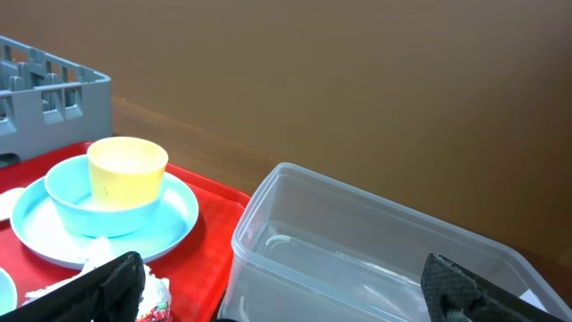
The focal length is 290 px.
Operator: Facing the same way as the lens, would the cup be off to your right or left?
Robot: left
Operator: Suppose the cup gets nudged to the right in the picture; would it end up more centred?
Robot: yes
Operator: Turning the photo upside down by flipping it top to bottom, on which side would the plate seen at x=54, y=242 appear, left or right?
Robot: left
